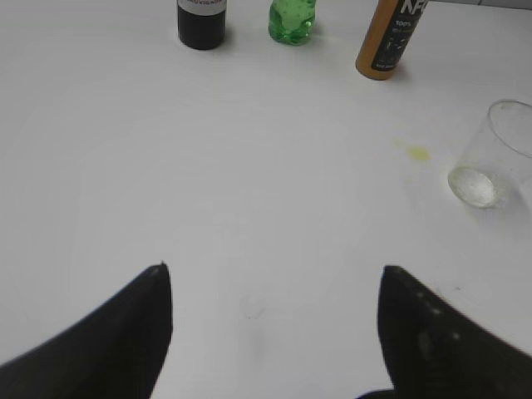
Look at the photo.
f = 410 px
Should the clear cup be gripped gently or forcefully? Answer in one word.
Gently

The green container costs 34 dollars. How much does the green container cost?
The green container costs 34 dollars.

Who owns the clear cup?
The photo doesn't show who owns the clear cup, so I can't tell.

Please say if the green soda bottle at [292, 21] is on the left or right of the tool. Return JSON.
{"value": "right"}

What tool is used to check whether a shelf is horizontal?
A spirit level

What's the fingertip-to-target distance if the target is the NFC bottle at [391, 39] (centimeters)? Return JSON.
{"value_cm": 40.7}

I need the distance from the fingertips to the point at [201, 22]. (in centimeters) Return JSON.
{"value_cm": 42.5}

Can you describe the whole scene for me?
The photo looks down at a pale, mostly empty tabletop. Along the far edge are a dark container, a green one and a brown one, all cut off by the top of the photo, and a clear cup stands at the right. Two dark gripper fingers reach in from the bottom.

